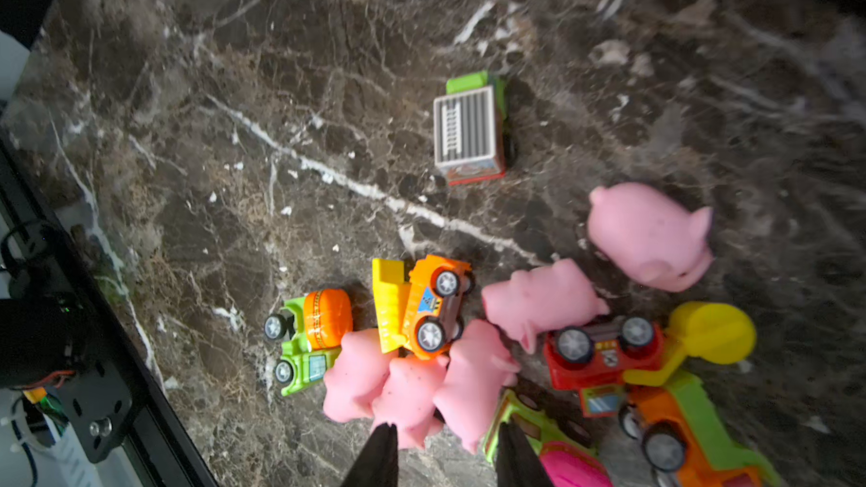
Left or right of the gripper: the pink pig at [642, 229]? That's right.
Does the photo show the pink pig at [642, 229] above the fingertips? Yes.
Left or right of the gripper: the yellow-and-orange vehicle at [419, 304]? That's left.
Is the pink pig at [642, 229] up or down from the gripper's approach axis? The gripper should go up.
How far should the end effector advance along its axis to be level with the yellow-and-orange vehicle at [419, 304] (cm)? About 6.0 cm along the axis.
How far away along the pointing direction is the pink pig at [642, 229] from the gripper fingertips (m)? Around 0.052 m to go.
